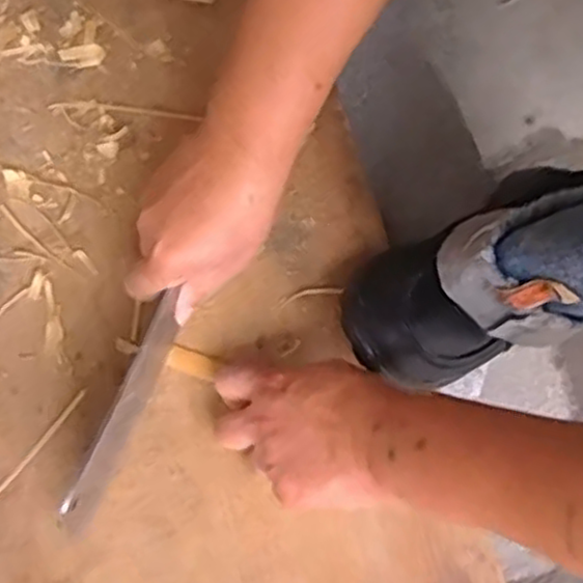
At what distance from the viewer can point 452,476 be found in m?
0.356

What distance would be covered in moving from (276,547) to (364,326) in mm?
154

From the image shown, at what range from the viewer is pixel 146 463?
49.5cm

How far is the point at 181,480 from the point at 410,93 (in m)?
0.331

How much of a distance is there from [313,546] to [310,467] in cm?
9.0

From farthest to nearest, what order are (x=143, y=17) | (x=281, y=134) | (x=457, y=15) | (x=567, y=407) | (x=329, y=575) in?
(x=457, y=15)
(x=567, y=407)
(x=143, y=17)
(x=329, y=575)
(x=281, y=134)

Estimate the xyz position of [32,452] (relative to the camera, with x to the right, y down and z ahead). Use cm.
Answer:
(-17.1, 10.6, 49.0)

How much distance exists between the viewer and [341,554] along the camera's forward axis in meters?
0.487

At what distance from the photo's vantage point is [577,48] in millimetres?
724

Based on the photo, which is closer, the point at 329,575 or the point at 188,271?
the point at 188,271

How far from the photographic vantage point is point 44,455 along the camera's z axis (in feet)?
1.608

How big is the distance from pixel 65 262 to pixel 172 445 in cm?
14.6

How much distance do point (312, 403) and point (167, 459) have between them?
0.406ft

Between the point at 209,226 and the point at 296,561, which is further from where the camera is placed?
the point at 296,561

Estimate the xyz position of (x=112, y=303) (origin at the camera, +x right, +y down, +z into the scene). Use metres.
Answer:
(-0.124, 0.008, 0.516)

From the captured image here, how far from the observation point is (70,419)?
19.45 inches

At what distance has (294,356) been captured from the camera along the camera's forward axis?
513mm

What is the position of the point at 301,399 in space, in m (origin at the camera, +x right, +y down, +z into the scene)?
(0.005, 0.062, 0.436)

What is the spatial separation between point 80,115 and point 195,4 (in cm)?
12.0

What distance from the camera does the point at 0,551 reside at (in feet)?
1.562

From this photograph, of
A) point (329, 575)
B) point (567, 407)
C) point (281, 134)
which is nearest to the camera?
point (281, 134)

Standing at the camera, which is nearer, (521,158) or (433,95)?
(433,95)

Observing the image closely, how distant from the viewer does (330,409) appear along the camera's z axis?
0.424 m
